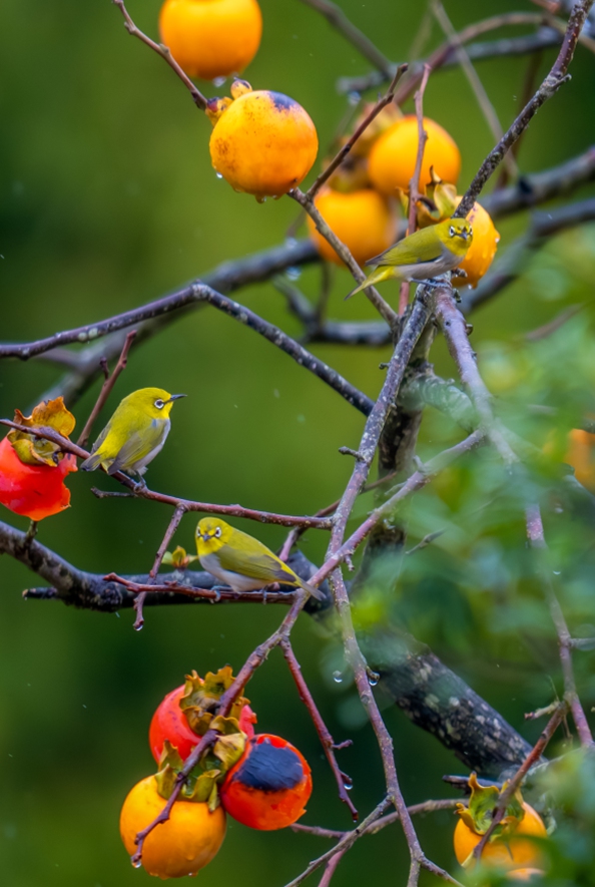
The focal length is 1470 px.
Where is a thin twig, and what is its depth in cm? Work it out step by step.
Position in the image: (415, 179)
Endpoints: (401, 316), (427, 65)
Size in the image = sqrt((427 - 401)^2 + (316 - 65)^2) = 252 px
True size: about 19.5 cm
Depth = focal length * true size / size in the image = 1470 * 19.5 / 252 = 113.8 cm
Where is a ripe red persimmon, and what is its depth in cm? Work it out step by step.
Position in the image: (181, 728)
Endpoints: (149, 729), (255, 719)
Size in the image = sqrt((255 - 149)^2 + (729 - 719)^2) = 106 px
True size: about 6.9 cm
Depth = focal length * true size / size in the image = 1470 * 6.9 / 106 = 95.7 cm
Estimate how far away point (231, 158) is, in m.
1.01
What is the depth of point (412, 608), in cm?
72.1
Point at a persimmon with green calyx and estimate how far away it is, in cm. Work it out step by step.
Position in the image: (261, 141)
Endpoints: (216, 98), (299, 183)
Size in the image = sqrt((299 - 216)^2 + (183 - 98)^2) = 119 px
True size: about 8.1 cm
Depth = focal length * true size / size in the image = 1470 * 8.1 / 119 = 100.1 cm
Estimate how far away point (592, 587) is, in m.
0.66
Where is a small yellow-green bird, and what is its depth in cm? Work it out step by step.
Position in the image: (241, 558)
Endpoints: (196, 535), (321, 599)
Size in the image = sqrt((321 - 196)^2 + (599 - 535)^2) = 140 px
True size: about 9.4 cm
Depth = focal length * true size / size in the image = 1470 * 9.4 / 140 = 98.7 cm
